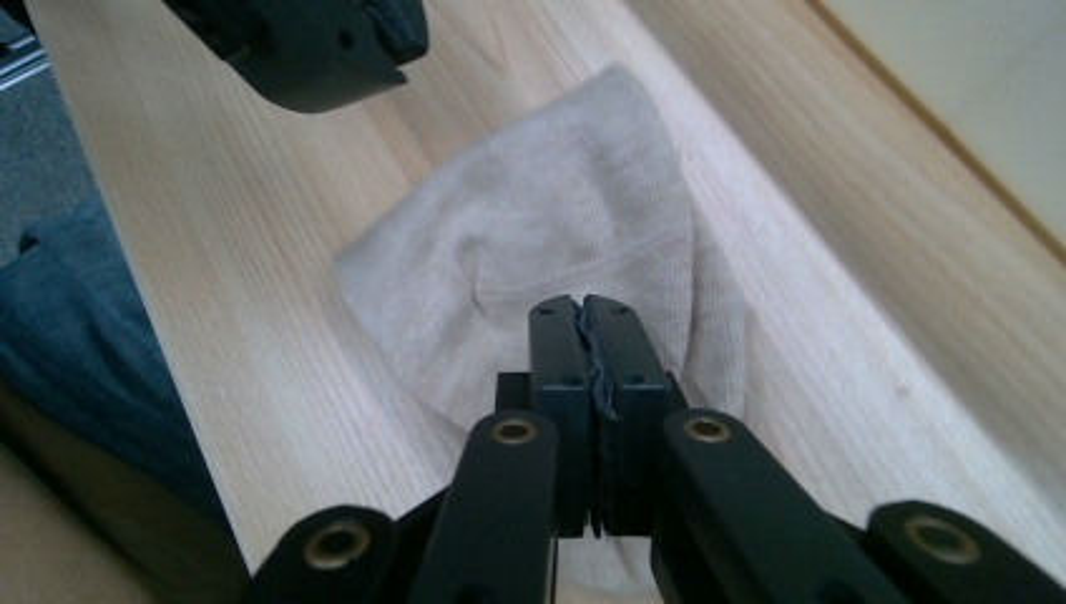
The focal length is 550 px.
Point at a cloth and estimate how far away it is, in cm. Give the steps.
Position in the image: (554, 215)
Edge pixels: (395, 371), (705, 228)
Span in pixels = sqrt((705 - 395)**2 + (371 - 228)**2) = 341 px
Real span ~ 9.1 cm
Depth = focal length * real span / span in pixels = 550 * 9.1 / 341 = 14.7 cm
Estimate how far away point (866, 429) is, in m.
0.131
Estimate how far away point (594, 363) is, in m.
0.073
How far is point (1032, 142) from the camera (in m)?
0.126
